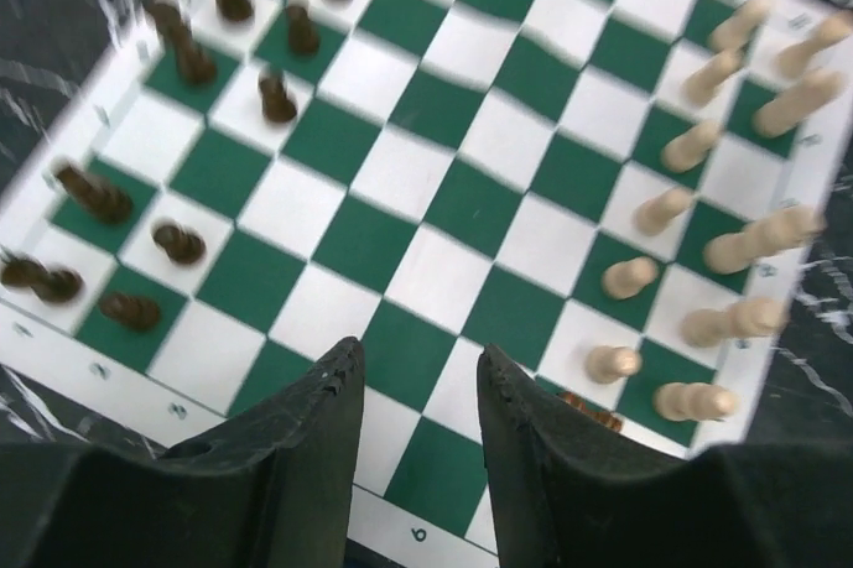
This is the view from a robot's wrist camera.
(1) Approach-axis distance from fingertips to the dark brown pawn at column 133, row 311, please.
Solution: Looks like 0.045 m.
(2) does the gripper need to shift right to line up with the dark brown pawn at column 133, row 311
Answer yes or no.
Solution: no
